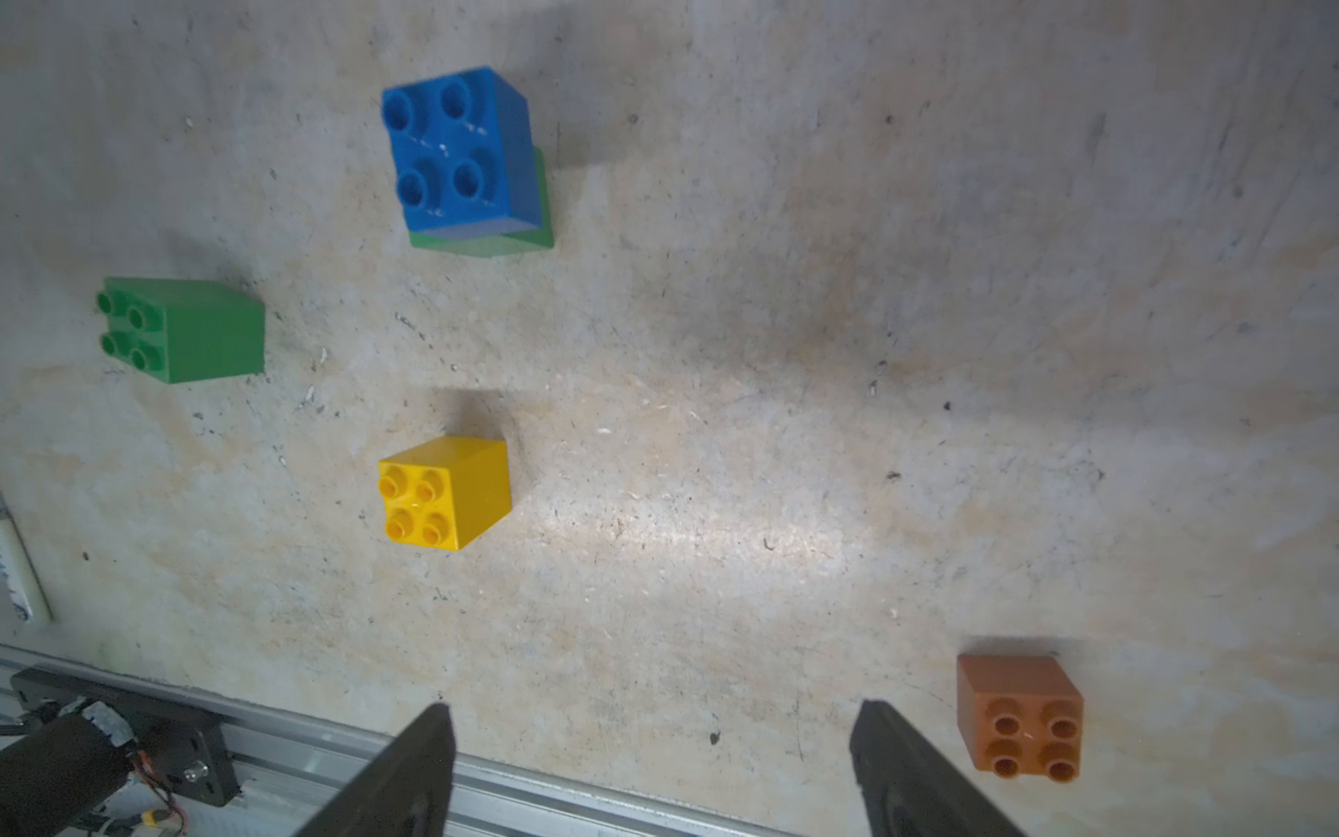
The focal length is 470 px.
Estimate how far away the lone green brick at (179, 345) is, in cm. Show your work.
Real span ~ 4.3 cm
Opposite edges: (178, 383), (181, 280)
Span in the image = sqrt((181 - 178)**2 + (383 - 280)**2) = 103 px
Depth = focal length * real span / span in the image = 470 * 4.3 / 103 = 19.6 cm
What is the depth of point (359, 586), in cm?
25.5
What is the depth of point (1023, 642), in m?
0.172
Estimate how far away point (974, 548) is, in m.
0.167
